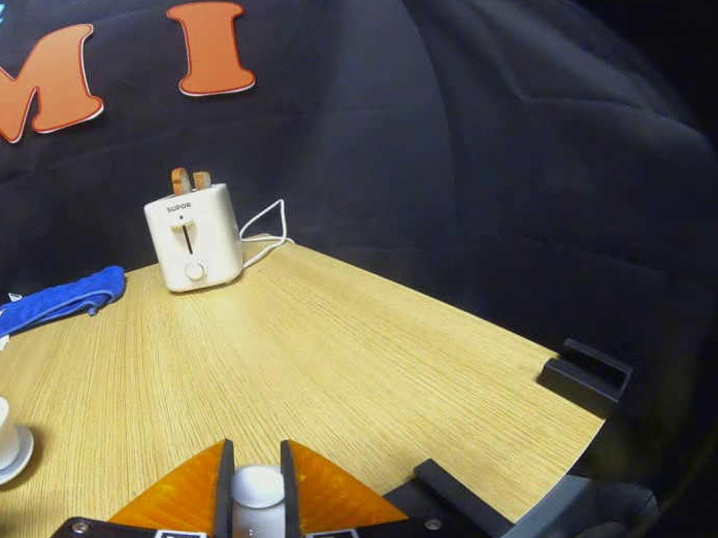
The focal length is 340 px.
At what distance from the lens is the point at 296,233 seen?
36.14 inches

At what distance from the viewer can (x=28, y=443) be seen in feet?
0.375

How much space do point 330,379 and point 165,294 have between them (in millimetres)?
401

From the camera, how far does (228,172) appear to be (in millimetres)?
741

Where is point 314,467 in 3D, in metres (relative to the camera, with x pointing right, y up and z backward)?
(-0.011, -0.087, -0.108)

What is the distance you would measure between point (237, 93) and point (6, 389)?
0.836 m

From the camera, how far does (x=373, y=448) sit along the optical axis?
0.567 feet

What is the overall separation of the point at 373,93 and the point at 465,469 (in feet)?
2.826

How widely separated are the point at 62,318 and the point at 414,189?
2.745 feet

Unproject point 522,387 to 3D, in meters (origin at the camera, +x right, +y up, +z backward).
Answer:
(0.134, -0.093, -0.217)

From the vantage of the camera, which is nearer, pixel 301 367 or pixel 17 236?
pixel 301 367

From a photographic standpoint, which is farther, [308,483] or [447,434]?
[447,434]

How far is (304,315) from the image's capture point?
0.369m

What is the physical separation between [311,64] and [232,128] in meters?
0.327

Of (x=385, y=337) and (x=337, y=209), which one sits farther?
(x=337, y=209)

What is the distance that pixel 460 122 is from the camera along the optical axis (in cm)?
68.7

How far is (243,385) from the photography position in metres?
0.240

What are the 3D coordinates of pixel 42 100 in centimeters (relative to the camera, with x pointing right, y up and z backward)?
(-61.6, 47.1, -37.3)

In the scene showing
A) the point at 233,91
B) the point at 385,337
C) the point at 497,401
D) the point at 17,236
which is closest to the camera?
the point at 497,401

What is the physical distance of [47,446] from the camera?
0.434 ft

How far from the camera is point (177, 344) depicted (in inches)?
12.43

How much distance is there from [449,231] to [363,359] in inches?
23.45

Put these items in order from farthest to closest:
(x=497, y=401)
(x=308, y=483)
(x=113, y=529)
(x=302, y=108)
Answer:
(x=302, y=108) → (x=497, y=401) → (x=308, y=483) → (x=113, y=529)
